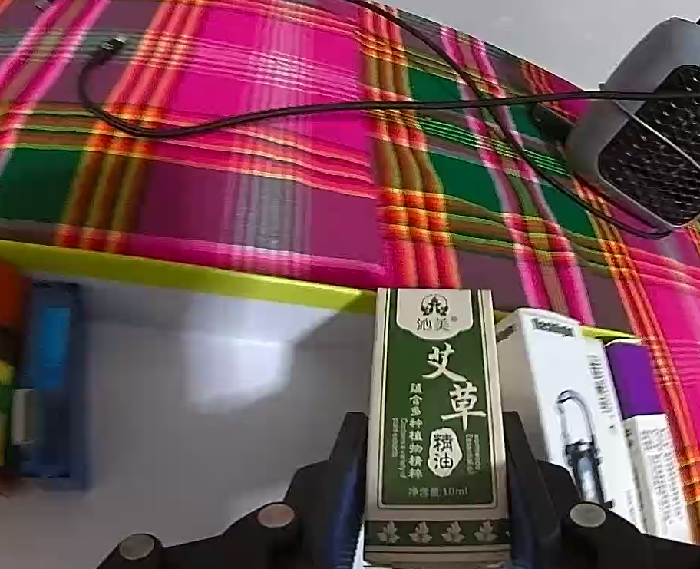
Of the white box @ column 557, row 377 and the green box @ column 436, row 431, the camera is closer to the green box.
Seen from the camera, the tray @ column 146, row 266 lies at a depth of 11.7 cm.
The picture puts pixel column 608, row 486 at a depth of 11.1 cm.
The distance from the camera to pixel column 539, row 403 is 11.8 cm.
